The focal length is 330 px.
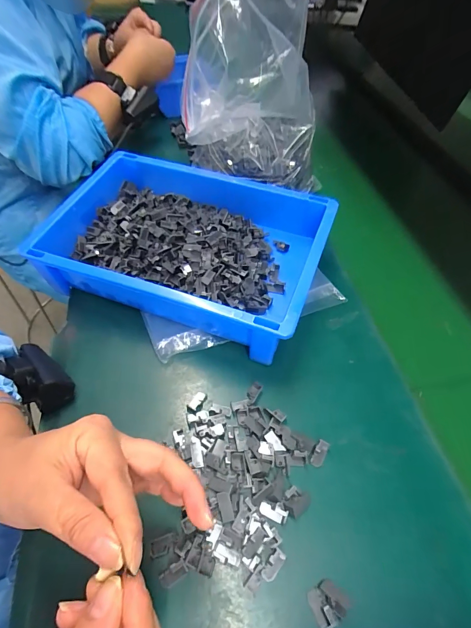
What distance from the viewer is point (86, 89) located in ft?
1.779

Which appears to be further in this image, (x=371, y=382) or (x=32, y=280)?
(x=32, y=280)

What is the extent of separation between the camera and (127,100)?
53.8cm

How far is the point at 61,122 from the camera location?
0.482 m

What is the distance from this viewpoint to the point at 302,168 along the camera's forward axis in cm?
43.7

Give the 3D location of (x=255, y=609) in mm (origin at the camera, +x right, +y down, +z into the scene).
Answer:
(14, 210, 233)

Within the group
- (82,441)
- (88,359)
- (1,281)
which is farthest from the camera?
(1,281)

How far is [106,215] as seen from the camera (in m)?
0.430

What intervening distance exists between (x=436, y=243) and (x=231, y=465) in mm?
615

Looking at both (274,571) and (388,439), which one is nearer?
(274,571)

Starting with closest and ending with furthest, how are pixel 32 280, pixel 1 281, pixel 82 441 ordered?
pixel 82 441, pixel 32 280, pixel 1 281

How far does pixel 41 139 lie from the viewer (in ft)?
1.575

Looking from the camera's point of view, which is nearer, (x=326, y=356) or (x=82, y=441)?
(x=82, y=441)

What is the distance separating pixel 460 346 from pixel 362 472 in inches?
8.58

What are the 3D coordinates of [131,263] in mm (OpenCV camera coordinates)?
(-123, -59, 391)

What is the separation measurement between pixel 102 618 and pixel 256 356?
0.791 feet

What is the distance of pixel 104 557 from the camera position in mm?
152

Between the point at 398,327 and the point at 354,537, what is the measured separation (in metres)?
0.236

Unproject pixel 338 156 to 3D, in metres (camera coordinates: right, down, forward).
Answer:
(0.195, -0.300, 0.657)

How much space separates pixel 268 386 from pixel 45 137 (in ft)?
1.559

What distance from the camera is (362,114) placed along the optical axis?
76.2 cm

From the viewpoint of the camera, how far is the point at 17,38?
447mm

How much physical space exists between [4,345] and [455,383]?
17.80 inches
